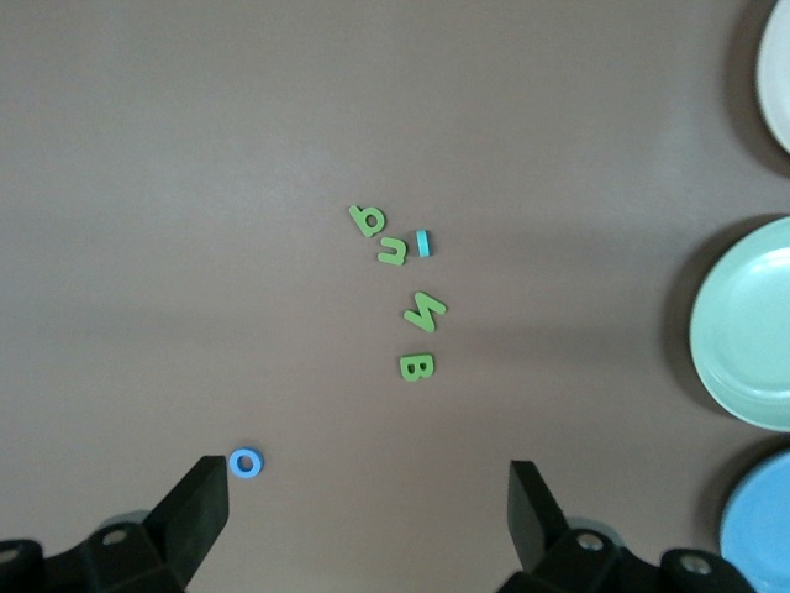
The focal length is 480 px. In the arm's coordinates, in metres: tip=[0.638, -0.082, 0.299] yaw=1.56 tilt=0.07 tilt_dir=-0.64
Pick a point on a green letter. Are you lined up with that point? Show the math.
Green letter: pixel (426, 303)
Spot straight below the gripper: (401, 320)
Offset right in the picture ≈ 0.024 m
Offset up in the picture ≈ 0.017 m
Picture right, in the arm's axes = (cos(yaw), sin(yaw)) = (cos(1.56), sin(1.56)) = (0.011, 1.000)
Picture up, in the arm's axes = (-sin(yaw), cos(yaw)) = (-1.000, 0.011)
Move = offset right * picture right + offset up * picture up = 0.024 * (0.011, 1.000) + 0.017 * (-1.000, 0.011) = (-0.017, 0.024) m
Target = tip + move = (0.638, -0.082) + (-0.017, 0.024) = (0.621, -0.058) m
Length of the move = sqrt((-0.017)^2 + 0.024^2) = 0.029 m
Lined up (within 0.02 m)? 0.029 >= 0.02, so no
